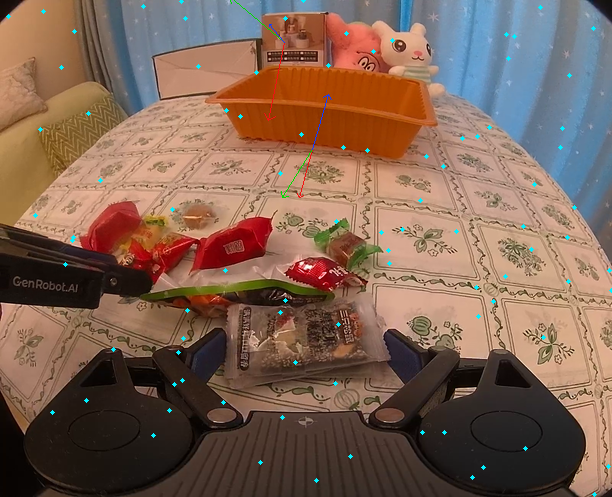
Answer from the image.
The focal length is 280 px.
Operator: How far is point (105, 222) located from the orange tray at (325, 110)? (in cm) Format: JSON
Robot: {"value_cm": 24.6}
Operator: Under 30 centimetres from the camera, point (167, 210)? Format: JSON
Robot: {"value": true}
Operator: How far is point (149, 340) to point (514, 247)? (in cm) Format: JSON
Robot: {"value_cm": 30.7}
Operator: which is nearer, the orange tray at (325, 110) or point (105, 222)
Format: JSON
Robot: {"value": "point (105, 222)"}
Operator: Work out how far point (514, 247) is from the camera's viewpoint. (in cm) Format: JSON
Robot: {"value_cm": 21.3}
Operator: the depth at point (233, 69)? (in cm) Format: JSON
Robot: {"value_cm": 51.0}
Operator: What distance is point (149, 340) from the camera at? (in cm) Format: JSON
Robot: {"value_cm": 16.3}
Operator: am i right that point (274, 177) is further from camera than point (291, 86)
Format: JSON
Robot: {"value": false}
